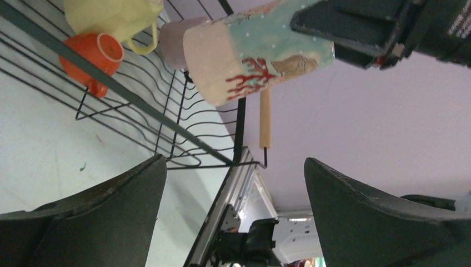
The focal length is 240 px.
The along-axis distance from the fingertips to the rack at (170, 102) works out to 0.274 metres.
